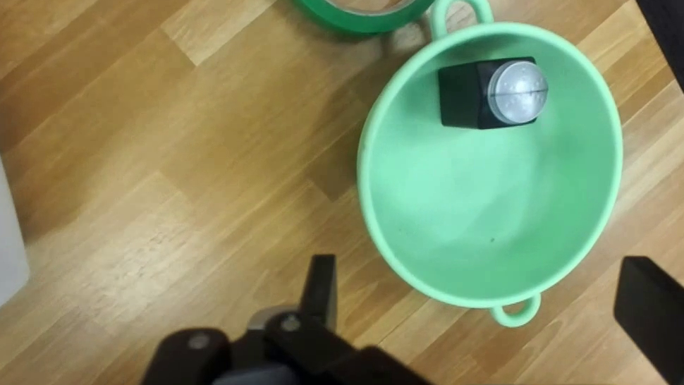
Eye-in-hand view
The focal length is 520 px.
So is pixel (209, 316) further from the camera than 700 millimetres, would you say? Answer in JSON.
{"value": false}
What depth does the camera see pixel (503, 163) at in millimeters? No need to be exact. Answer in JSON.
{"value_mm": 330}
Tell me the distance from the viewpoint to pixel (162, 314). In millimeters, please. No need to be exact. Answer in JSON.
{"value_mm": 308}
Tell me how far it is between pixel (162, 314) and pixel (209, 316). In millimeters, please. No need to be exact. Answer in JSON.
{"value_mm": 26}
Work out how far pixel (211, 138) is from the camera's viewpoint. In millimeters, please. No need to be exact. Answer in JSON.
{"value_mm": 296}
